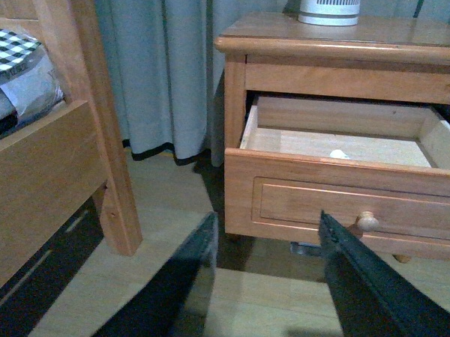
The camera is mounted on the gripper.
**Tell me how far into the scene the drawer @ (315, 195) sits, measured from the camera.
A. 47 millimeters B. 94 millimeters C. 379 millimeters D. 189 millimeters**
C. 379 millimeters

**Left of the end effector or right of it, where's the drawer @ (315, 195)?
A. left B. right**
B. right

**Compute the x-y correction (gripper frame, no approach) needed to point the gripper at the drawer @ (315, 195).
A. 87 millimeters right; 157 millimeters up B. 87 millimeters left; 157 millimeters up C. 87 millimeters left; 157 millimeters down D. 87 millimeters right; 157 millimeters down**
D. 87 millimeters right; 157 millimeters down

